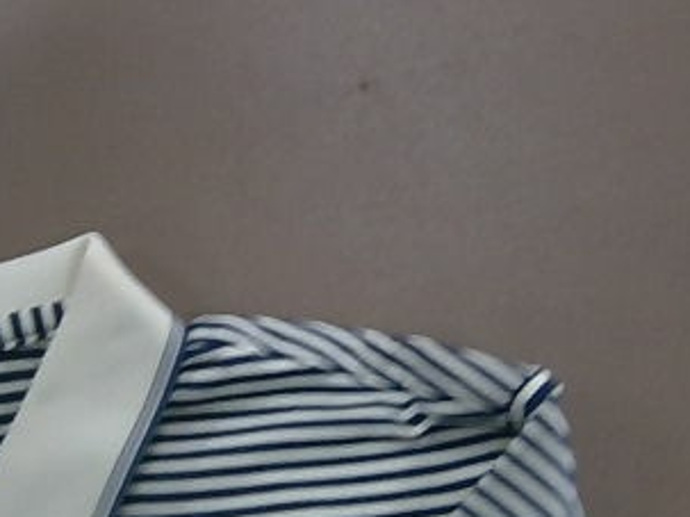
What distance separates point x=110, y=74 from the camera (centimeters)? Around 36.4 cm
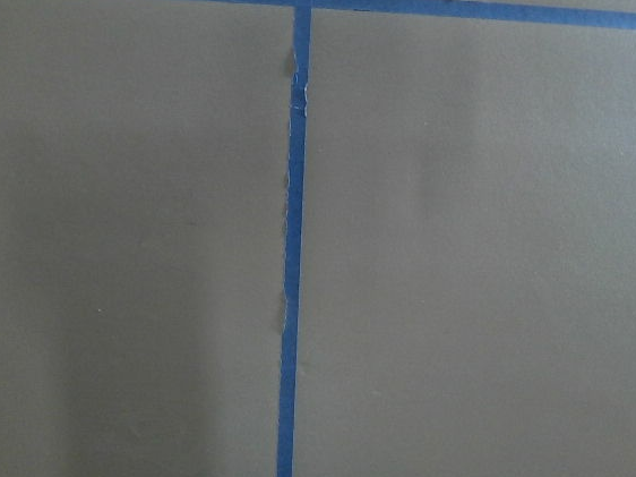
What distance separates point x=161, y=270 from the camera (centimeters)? Around 32.9 cm
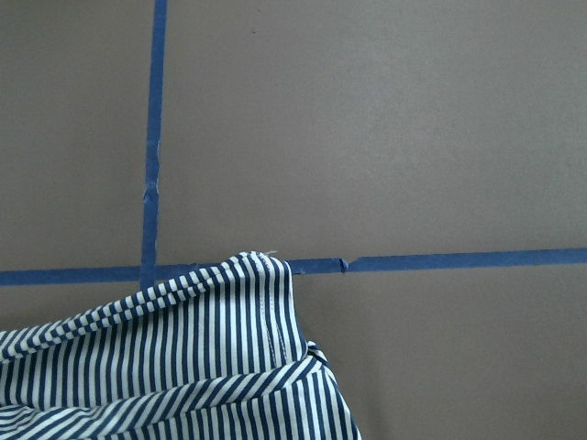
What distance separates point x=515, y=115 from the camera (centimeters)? Around 31.2 cm
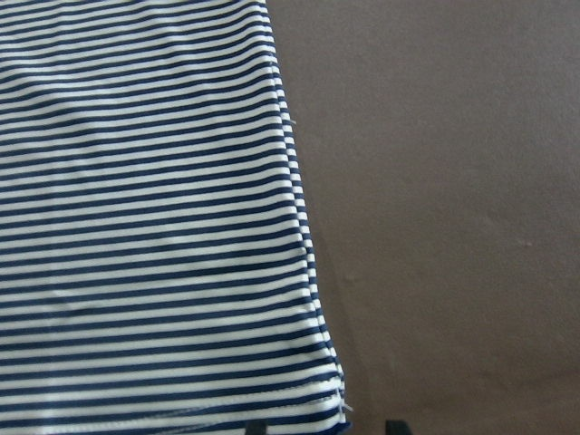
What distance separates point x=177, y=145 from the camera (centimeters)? Around 20.1 cm
